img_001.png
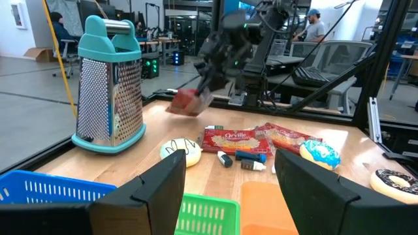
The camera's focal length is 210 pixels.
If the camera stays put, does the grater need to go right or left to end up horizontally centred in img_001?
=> Right
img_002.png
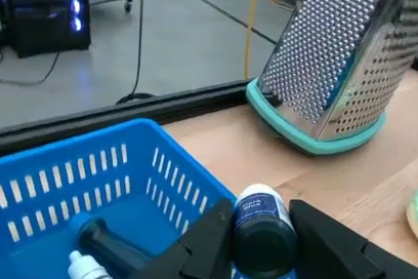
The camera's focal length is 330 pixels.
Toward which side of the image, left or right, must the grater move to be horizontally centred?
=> Left
